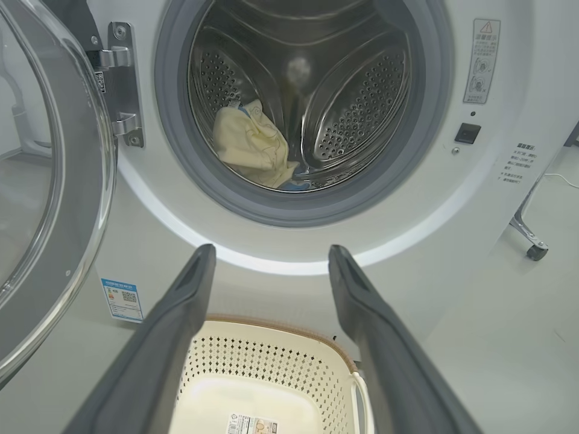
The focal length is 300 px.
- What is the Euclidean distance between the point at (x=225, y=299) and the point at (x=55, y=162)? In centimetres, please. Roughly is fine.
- They're about 33cm apart.
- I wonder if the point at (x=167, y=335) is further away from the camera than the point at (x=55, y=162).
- No
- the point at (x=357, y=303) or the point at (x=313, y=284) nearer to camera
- The point at (x=357, y=303) is the nearer one.
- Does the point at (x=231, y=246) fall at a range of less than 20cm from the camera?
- No
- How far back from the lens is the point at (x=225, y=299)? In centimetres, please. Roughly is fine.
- 50cm or so.
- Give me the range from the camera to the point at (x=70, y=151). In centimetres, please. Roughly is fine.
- That's 25cm.
